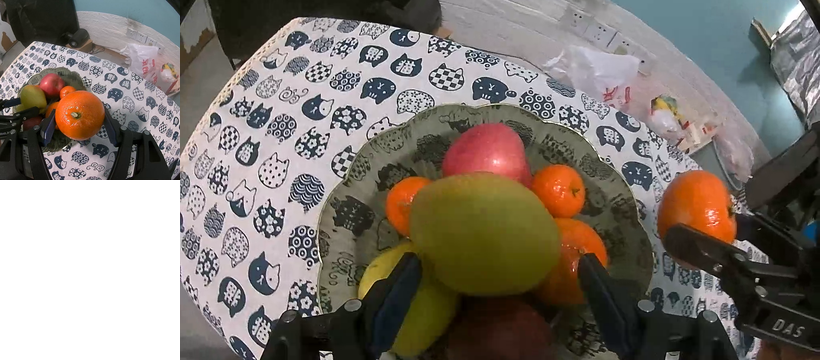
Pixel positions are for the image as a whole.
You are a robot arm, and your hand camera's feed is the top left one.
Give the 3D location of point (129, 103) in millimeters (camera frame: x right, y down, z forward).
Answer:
(102, 34, 203)

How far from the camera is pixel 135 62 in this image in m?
0.53

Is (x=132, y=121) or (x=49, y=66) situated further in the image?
(x=49, y=66)

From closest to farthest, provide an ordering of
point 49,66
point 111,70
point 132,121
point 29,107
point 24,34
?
point 29,107
point 132,121
point 111,70
point 49,66
point 24,34

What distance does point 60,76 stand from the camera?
22.9 centimetres

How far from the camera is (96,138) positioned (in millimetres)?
168

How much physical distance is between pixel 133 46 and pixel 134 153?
609 millimetres

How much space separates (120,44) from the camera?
2.195 feet

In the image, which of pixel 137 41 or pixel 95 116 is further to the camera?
pixel 137 41

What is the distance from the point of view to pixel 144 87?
8.60 inches

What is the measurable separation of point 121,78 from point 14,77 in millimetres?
467

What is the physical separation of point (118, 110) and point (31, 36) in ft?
2.39

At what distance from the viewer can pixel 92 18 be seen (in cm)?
57.4

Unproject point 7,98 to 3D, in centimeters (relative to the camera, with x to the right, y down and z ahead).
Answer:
(-36.2, 3.9, 24.6)

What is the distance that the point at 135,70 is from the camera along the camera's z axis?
1.835 feet

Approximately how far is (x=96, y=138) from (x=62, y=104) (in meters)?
0.13

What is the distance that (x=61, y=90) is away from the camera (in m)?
0.20

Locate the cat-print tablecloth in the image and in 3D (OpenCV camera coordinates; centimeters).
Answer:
(132, 97), at (11.5, 1.9, 21.2)
